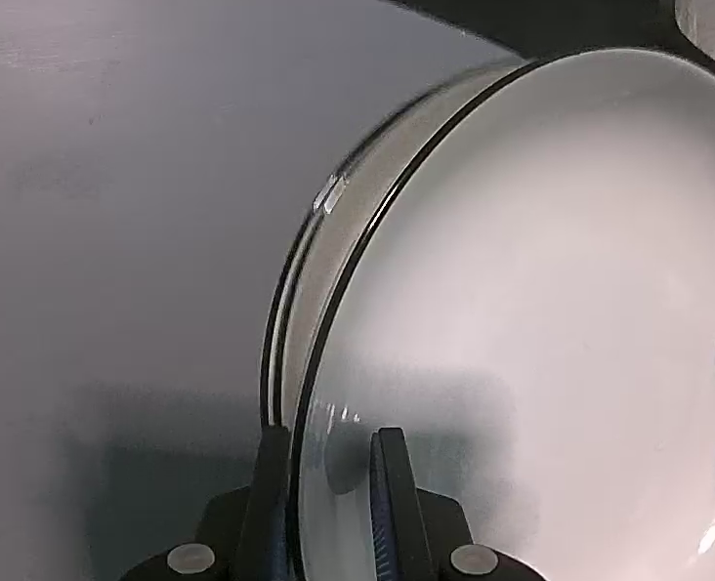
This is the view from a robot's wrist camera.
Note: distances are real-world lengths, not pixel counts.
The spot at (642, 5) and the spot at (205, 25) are 19.6 in apart.
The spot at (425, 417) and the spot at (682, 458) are 3.7 in apart.
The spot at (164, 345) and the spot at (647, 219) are 5.3 in apart.
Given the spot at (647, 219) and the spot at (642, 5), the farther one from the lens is the spot at (642, 5).
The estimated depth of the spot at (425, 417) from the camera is 5.2 in.
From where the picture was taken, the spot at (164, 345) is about 6.2 in away.
